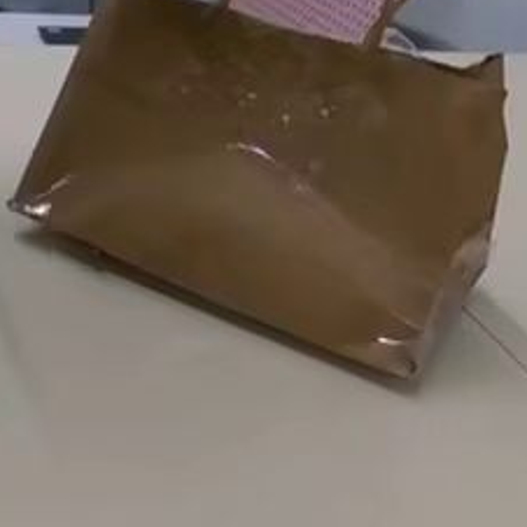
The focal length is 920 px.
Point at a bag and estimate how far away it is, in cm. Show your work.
Position in the image: (280, 171)
Opposite edges: (73, 63), (490, 238)
Size in the image = √((490 − 73)² + (238 − 63)²) = 452 px
Actual size ≈ 19.7 cm
Depth = focal length × actual size / size in the image = 920 × 19.7 / 452 = 40.1 cm
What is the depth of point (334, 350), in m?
0.382
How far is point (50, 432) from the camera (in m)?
0.327
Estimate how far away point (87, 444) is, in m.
0.323
